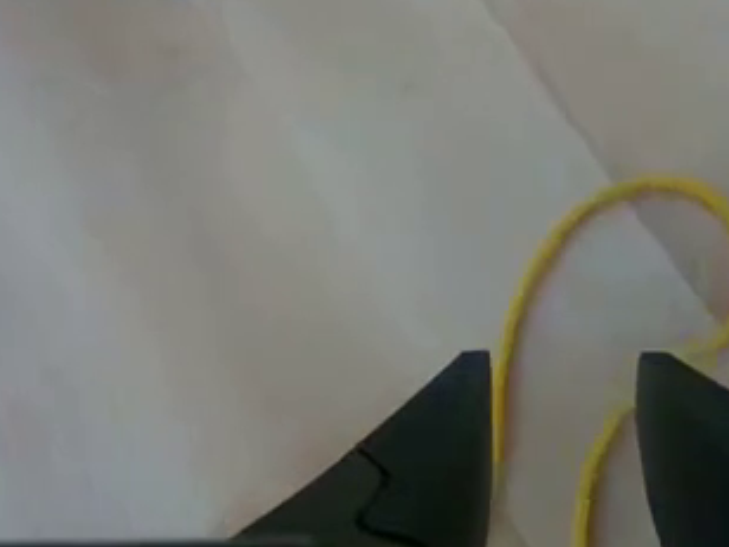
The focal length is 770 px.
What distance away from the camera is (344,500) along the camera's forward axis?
0.066 m

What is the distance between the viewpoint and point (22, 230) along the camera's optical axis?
151 millimetres

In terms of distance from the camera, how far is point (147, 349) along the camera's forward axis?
0.455 ft

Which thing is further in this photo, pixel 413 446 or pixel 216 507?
pixel 216 507

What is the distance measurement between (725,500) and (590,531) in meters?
0.044

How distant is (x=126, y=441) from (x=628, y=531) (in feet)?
0.272

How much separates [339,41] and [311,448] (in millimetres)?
71

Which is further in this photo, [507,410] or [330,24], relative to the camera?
[330,24]

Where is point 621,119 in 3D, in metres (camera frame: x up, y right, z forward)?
(0.025, 0.042, 0.120)

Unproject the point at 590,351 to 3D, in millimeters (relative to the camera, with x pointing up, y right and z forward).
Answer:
(-12, 35, 116)

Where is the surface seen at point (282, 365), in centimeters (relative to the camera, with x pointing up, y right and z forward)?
(-1.5, -1.3, 13.1)

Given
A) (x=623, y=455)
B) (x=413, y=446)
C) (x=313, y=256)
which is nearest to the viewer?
(x=413, y=446)

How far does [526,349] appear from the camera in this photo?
11.9 cm

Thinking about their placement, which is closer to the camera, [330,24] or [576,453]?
[576,453]

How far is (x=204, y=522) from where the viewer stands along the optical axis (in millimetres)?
130

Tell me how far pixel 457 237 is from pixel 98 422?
68 millimetres

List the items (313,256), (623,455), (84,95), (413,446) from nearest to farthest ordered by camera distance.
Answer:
(413,446), (623,455), (313,256), (84,95)

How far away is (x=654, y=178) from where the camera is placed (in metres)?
0.117

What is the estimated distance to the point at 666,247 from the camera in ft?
0.376

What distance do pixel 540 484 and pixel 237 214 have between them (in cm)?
6.8

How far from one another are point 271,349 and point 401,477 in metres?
0.066

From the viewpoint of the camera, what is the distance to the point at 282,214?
0.136 metres

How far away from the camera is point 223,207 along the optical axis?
5.49 inches
